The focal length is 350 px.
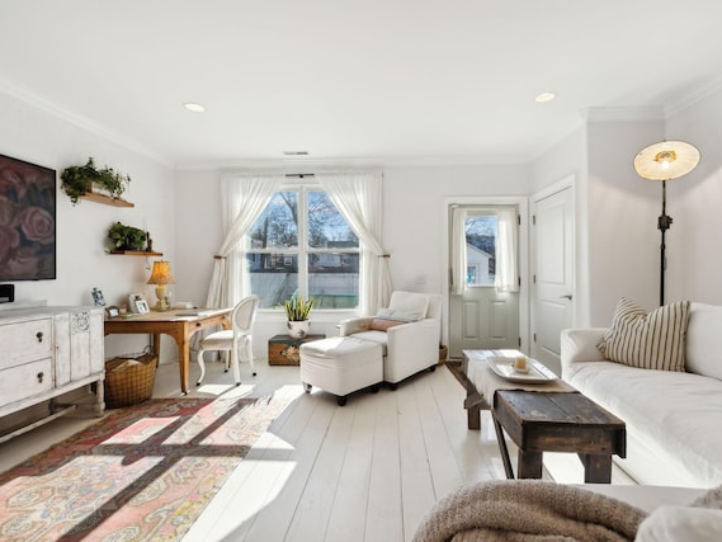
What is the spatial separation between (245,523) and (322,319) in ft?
9.50

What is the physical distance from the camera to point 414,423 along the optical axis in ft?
8.38

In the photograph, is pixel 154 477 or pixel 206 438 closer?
pixel 154 477

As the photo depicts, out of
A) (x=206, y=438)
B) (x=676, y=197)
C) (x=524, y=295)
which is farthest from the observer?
(x=524, y=295)

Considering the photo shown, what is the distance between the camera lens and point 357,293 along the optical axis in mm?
4481

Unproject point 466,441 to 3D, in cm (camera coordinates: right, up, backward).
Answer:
(70, -112, -227)

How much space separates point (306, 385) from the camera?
3.20 metres

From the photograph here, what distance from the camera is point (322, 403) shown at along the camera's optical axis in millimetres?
2975

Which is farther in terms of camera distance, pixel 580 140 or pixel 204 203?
pixel 204 203

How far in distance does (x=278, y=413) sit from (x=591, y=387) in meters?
2.22

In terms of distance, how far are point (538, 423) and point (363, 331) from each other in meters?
2.41

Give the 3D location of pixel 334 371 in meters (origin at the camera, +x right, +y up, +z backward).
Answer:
(-0.21, -0.83, -2.91)

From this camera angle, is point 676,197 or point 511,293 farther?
point 511,293

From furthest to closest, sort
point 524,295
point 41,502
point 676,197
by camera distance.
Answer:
1. point 524,295
2. point 676,197
3. point 41,502

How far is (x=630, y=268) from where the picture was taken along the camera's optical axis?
9.73 feet

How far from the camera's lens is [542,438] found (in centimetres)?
137

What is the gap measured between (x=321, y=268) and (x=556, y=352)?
2865 millimetres

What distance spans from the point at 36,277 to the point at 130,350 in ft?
4.17

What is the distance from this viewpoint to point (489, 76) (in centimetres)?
243

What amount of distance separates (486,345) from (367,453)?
106 inches

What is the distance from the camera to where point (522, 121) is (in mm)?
3185

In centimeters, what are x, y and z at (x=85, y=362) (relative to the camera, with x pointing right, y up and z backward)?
(-204, -68, -267)

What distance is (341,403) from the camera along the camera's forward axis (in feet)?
9.51
